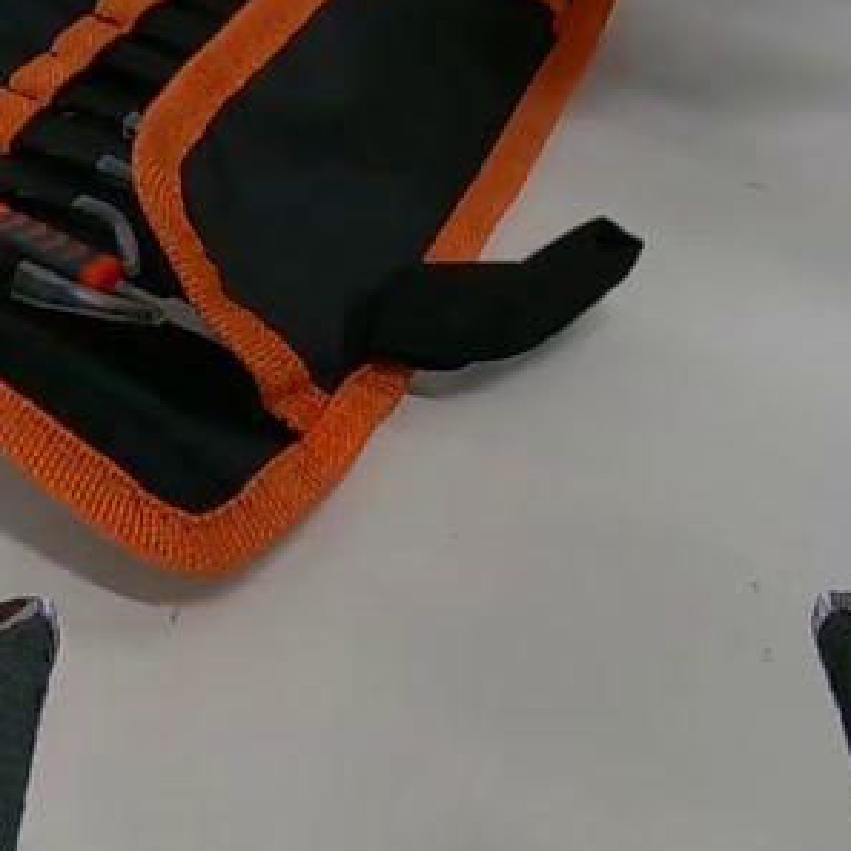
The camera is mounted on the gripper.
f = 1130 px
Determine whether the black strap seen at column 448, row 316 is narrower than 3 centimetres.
Yes
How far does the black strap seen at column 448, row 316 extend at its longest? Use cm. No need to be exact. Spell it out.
Five centimetres
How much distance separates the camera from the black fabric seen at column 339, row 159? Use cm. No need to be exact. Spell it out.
Twenty-two centimetres
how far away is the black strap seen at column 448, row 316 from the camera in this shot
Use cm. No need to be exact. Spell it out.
Nineteen centimetres
